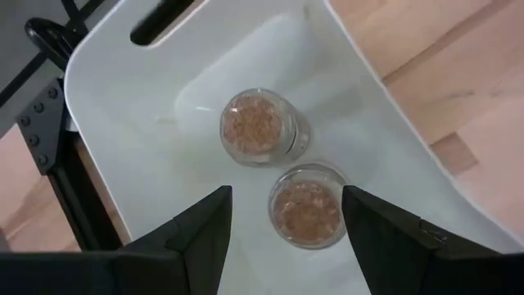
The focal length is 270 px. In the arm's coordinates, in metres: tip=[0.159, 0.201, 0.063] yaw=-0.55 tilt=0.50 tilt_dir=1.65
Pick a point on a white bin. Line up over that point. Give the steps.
White bin: pixel (147, 156)
Where the gripper would land: (298, 191)
Error right in the picture ≈ -0.094 m
Error up in the picture ≈ 0.019 m
Picture right, in the arm's axes = (cos(yaw), sin(yaw)) = (cos(-0.55), sin(-0.55)) = (0.853, -0.523)
Picture up, in the arm's axes = (-sin(yaw), cos(yaw)) = (0.523, 0.853)
Move = error right × picture right + error up × picture up = -0.094 × (0.853, -0.523) + 0.019 × (0.523, 0.853) = (-0.070, 0.065) m
Target = tip + move = (0.159, 0.201) + (-0.070, 0.065) = (0.089, 0.266) m
Length of the move = √((-0.070)² + 0.065²) = 0.096 m
Lined up to begin with (within 0.02 m)? 0.096 ≥ 0.02, so no
